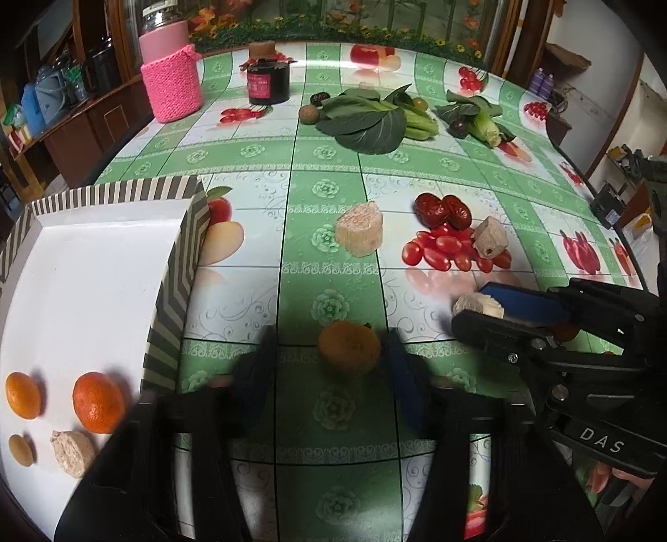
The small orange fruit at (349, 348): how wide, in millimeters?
About 28 mm, judging by the image.
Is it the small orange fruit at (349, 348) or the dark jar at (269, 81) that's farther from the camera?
The dark jar.
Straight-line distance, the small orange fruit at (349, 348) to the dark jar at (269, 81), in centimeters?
31.6 cm
